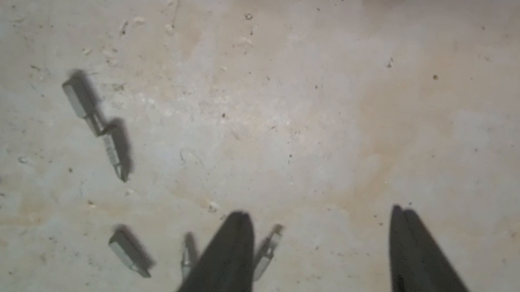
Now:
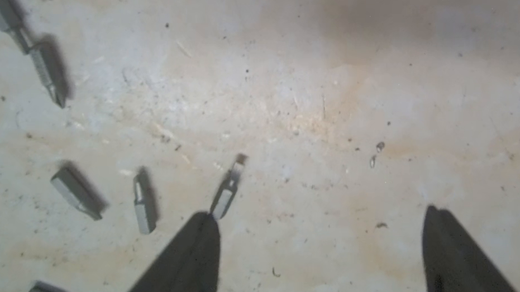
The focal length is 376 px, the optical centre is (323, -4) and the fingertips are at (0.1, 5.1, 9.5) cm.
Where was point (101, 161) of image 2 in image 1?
[153, 226]
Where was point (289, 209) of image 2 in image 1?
[317, 272]
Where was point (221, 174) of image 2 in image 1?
[260, 241]
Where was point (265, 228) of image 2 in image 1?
[294, 288]
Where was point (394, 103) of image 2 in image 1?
[416, 187]
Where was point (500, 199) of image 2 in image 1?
[501, 269]
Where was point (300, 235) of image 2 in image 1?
out of view
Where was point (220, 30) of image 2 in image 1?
[270, 121]
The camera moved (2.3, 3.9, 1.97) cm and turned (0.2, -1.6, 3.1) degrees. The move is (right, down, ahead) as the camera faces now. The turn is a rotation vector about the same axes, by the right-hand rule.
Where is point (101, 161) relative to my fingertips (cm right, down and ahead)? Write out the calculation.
In image 1: (153, 226)
Lens distortion: small
With the camera's turn undone = (153, 226) rotated by (-0.2, 1.6, -3.1) degrees = (178, 234)
Shift in x = 178 − 101 = 77 px
Pixels from centre = 178 − 323 = -145 px
Depth = (focal length × move right − pixels from centre × move ahead) ÷ shift = (376 × 2.3 − (-145) × 1.97) ÷ 77 = (864.8 − (-285.65)) ÷ 77 = 1150.45 ÷ 77 = 14.9 cm
Right of the camera ≈ -8.8 cm
Down from the camera ≈ 6.1 cm
Offset = (right, down, depth) − fingertips = (-8.8, 6.1, 14.9) − (0.1, 5.1, 9.5) = (-8.9, 1.0, 5.4) cm
Between the fingers? no
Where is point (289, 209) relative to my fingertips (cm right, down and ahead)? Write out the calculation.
In image 1: (317, 272)
Lens distortion: small, but non-square pixels can throw off triangulation
Depth by eye ≈ 15.9 cm
Right of the camera ≈ -1.4 cm
Down from the camera ≈ 8.3 cm
Offset = (right, down, depth) − fingertips = (-1.4, 8.3, 15.9) − (0.1, 5.1, 9.5) = (-1.5, 3.2, 6.4) cm
Between the fingers? no
